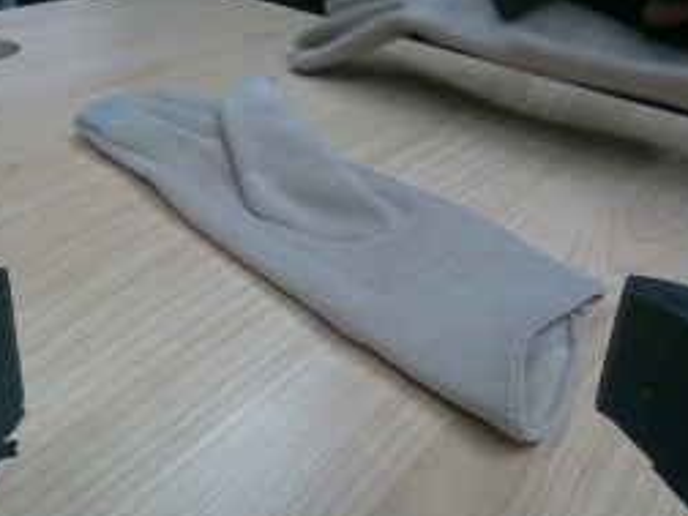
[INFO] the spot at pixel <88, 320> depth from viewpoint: 179 millimeters
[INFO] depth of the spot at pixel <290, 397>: 166 millimeters
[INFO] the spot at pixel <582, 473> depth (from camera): 160 millimeters
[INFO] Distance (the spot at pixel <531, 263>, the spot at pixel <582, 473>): 93 millimeters
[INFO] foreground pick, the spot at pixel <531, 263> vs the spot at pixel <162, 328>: the spot at pixel <162, 328>
